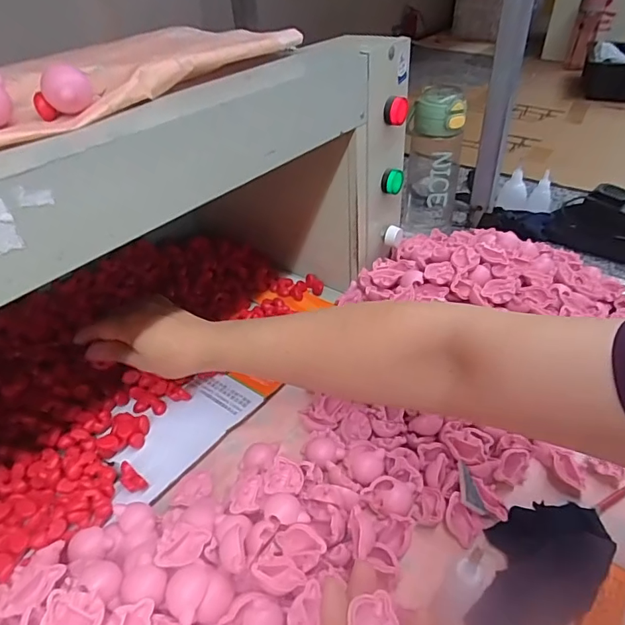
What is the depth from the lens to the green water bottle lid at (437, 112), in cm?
61.7
